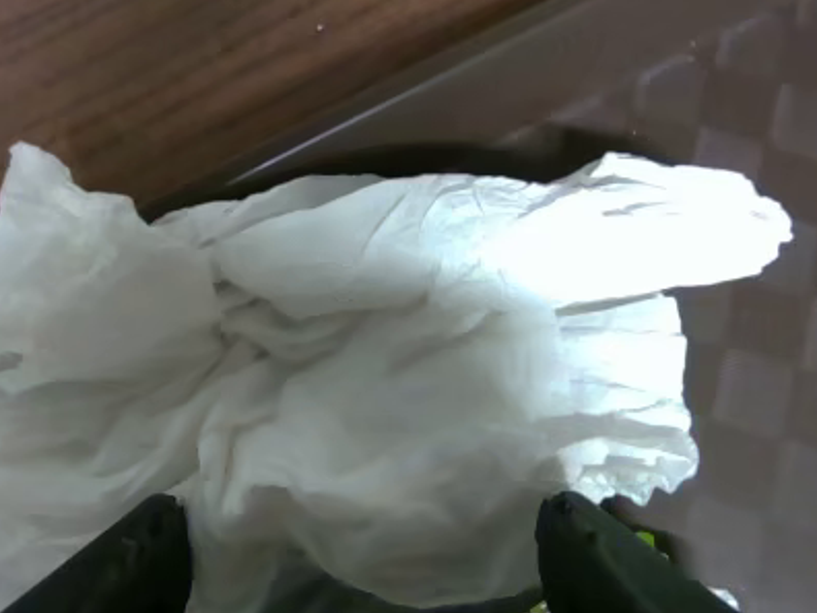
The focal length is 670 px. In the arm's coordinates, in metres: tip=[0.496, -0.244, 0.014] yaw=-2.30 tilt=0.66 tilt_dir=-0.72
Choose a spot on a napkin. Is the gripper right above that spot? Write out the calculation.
Napkin: pixel (310, 351)
Where the gripper would land: (351, 529)
Error right in the picture: about -0.006 m
Error up in the picture: about 0.027 m
Picture right, in the arm's axes = (cos(yaw), sin(yaw)) = (cos(-2.30), sin(-2.30)) = (-0.666, -0.746)
Picture up, in the arm's axes = (-sin(yaw), cos(yaw)) = (0.746, -0.666)
Move = error right * picture right + error up * picture up = -0.006 * (-0.666, -0.746) + 0.027 * (0.746, -0.666) = (0.024, -0.014) m
Goal = tip + move = (0.496, -0.244) + (0.024, -0.014) = (0.520, -0.258) m
Distance to move = sqrt(0.024^2 + (-0.014)^2) = 0.028 m
Lined up (within 0.02 m)? 0.028 >= 0.02, so no
